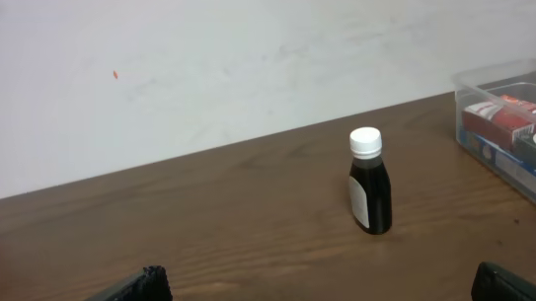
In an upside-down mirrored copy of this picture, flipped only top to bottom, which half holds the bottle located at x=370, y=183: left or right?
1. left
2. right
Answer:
2
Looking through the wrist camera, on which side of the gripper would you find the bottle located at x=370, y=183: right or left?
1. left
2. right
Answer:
2
